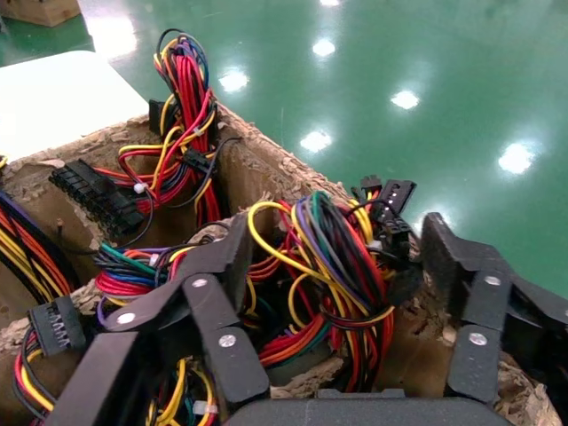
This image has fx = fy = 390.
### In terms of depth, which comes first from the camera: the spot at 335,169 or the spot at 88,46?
The spot at 335,169.

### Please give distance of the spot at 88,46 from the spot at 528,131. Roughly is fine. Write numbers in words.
Two hundred thirty centimetres.

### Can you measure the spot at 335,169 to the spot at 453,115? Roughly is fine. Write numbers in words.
Seventy-five centimetres.

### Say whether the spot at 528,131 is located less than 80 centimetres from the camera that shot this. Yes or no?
No.

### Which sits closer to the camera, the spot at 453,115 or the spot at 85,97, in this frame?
The spot at 85,97.

